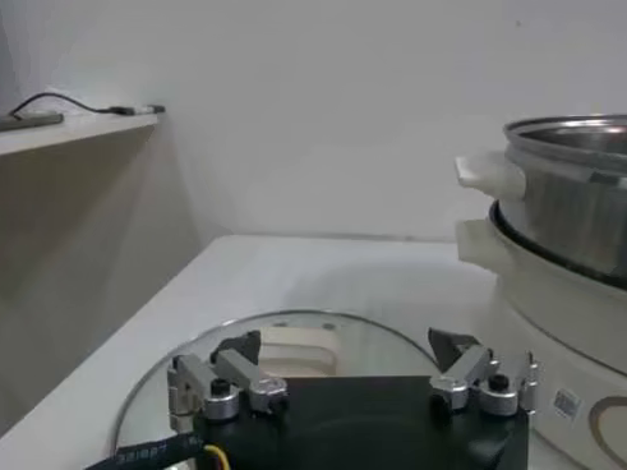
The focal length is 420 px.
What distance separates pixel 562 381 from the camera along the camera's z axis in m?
0.279

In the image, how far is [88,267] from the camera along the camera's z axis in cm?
83.6

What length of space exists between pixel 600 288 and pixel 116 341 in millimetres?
449

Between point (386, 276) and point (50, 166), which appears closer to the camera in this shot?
point (386, 276)

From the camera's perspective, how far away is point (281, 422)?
154 millimetres

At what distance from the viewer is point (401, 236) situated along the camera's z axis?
0.700 metres

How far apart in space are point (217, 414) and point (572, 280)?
22.3 cm

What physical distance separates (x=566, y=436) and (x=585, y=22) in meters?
0.527

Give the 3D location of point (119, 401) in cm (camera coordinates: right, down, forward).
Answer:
(-17.1, 14.7, 37.1)

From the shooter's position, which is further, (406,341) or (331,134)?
(331,134)

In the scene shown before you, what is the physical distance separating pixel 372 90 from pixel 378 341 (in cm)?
38.0

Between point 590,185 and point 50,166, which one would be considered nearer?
point 590,185

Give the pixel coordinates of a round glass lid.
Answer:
(296, 351)

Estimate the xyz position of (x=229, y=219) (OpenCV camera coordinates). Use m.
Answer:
(-0.148, -0.028, 0.747)

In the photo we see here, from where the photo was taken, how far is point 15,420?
41.40 inches

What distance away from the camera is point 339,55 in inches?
24.37

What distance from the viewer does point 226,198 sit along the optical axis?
73.3 centimetres

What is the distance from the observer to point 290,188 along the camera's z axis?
0.707 m
